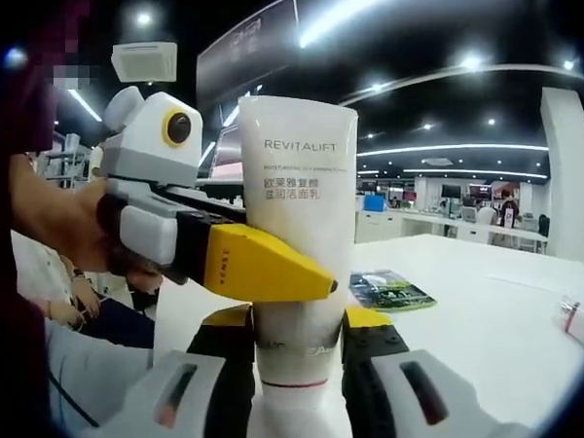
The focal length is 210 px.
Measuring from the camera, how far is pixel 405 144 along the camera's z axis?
4570 mm

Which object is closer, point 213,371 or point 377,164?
point 213,371

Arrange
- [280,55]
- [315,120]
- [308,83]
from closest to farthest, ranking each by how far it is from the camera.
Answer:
[315,120]
[280,55]
[308,83]

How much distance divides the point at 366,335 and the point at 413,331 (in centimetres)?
16.5

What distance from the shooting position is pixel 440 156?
4530mm

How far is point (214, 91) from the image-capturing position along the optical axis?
703 millimetres

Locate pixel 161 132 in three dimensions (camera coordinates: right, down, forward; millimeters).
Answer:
(-86, -56, 106)

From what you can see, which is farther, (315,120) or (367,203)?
(367,203)

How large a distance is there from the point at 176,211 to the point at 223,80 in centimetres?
83.7

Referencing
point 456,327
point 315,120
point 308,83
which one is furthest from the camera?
point 308,83

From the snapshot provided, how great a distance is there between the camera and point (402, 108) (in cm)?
313.1

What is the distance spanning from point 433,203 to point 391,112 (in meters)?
2.949

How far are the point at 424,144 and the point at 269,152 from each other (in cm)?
554.2

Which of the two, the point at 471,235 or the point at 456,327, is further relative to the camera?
the point at 471,235

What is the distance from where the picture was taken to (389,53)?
1770mm

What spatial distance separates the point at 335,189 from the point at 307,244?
0.026 metres

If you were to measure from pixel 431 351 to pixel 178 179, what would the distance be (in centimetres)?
27.1

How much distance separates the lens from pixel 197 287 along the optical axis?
10.59 inches

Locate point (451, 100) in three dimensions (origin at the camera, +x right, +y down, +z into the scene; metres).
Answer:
(2.694, -2.020, 2.267)

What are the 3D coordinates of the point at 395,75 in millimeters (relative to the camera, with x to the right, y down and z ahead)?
(1509, -2117, 2193)

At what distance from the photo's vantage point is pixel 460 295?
0.782ft

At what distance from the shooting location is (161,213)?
6.7cm

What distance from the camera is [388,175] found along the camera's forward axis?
523.0 centimetres
